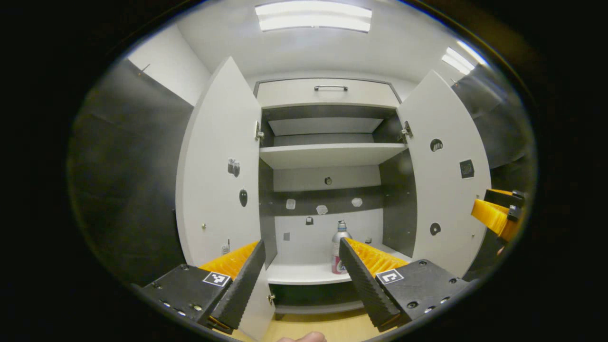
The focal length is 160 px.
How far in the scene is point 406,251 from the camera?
372mm

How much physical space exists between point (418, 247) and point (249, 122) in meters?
0.624

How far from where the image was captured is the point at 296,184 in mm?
641

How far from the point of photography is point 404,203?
44.2 centimetres

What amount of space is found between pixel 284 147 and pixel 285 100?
185 mm

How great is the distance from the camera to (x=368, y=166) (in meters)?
0.651

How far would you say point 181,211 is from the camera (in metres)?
0.124

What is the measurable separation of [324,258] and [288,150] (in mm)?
489

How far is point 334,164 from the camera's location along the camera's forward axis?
0.607 meters

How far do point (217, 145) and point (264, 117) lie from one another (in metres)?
0.335

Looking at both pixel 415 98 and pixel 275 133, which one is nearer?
pixel 415 98

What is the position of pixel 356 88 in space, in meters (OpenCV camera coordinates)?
(0.198, -0.357, 0.452)

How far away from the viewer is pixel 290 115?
1.656ft

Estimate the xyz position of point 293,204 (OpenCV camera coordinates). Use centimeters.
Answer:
(-4.1, 14.6, 62.4)

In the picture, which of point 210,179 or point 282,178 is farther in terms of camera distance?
point 282,178

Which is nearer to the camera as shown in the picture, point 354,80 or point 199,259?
point 199,259

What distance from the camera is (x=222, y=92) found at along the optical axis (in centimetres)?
20.3

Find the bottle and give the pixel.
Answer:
(338, 247)
